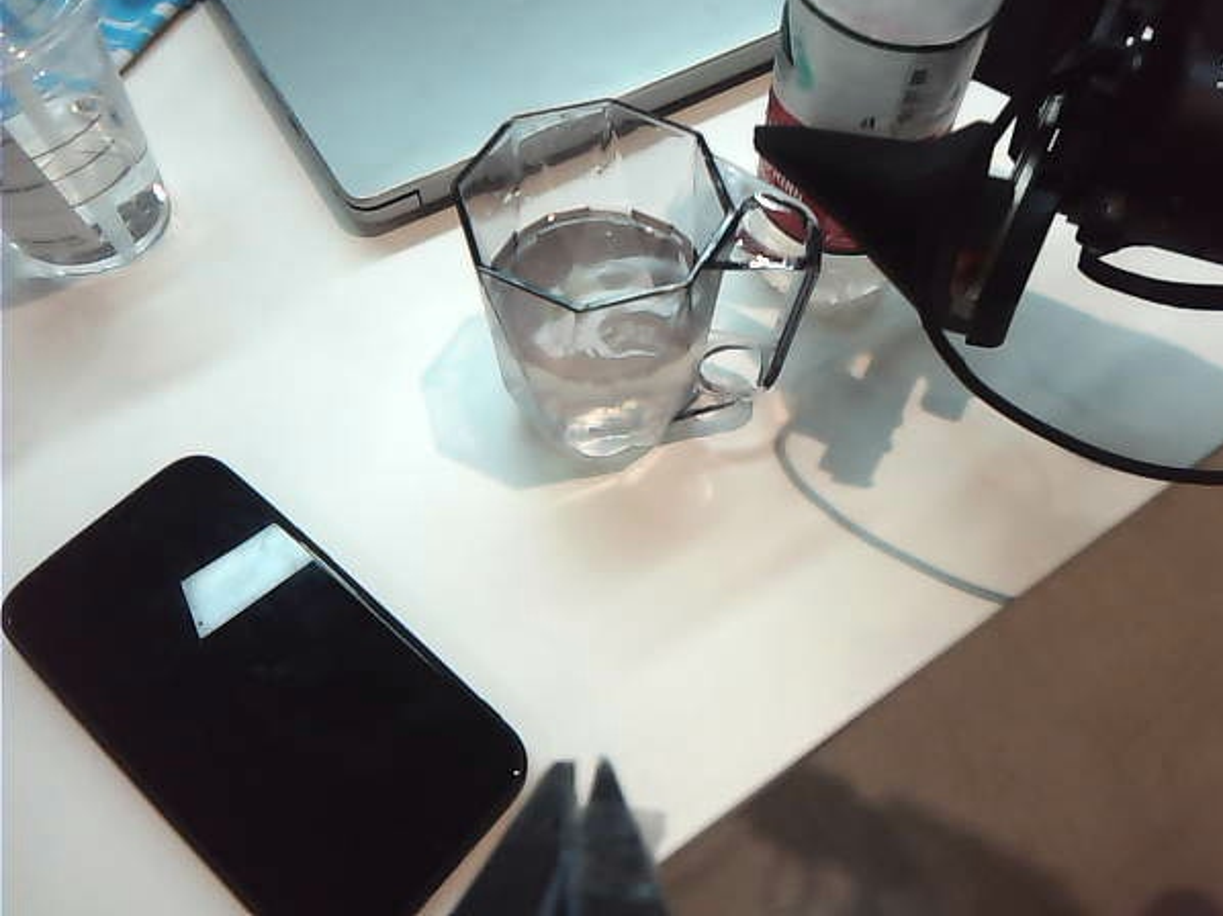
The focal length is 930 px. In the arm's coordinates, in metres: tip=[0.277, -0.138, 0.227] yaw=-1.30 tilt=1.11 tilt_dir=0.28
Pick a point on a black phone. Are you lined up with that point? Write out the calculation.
Black phone: pixel (246, 681)
Going straight down, the gripper lands: below the image
Offset right in the image ≈ -0.122 m
Offset up in the image ≈ 0.071 m
Image right, in the arm's axes = (cos(yaw), sin(yaw)) = (cos(-1.30), sin(-1.30)) = (0.267, -0.964)
Image up, in the arm's axes = (-sin(yaw), cos(yaw)) = (0.964, 0.267)
Move = offset right * image right + offset up * image up = -0.122 * (0.267, -0.964) + 0.071 * (0.964, 0.267) = (0.036, 0.137) m
New position = tip + move = (0.277, -0.138) + (0.036, 0.137) = (0.313, -0.001) m
Distance to move = sqrt(0.036^2 + 0.137^2) = 0.142 m
Lined up (within 0.02 m)? 0.142 >= 0.02, so no
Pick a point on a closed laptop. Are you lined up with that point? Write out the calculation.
Closed laptop: pixel (489, 37)
Going straight down, the gripper lands: below the image
Offset right in the image ≈ -0.082 m
Offset up in the image ≈ 0.358 m
Image right, in the arm's axes = (cos(yaw), sin(yaw)) = (cos(-1.30), sin(-1.30)) = (0.267, -0.964)
Image up, in the arm's axes = (-sin(yaw), cos(yaw)) = (0.964, 0.267)
Move = offset right * image right + offset up * image up = -0.082 * (0.267, -0.964) + 0.358 * (0.964, 0.267) = (0.323, 0.175) m
New position = tip + move = (0.277, -0.138) + (0.323, 0.175) = (0.600, 0.037) m
Distance to move = sqrt(0.323^2 + 0.175^2) = 0.367 m
Lined up (within 0.02 m)? 0.367 >= 0.02, so no
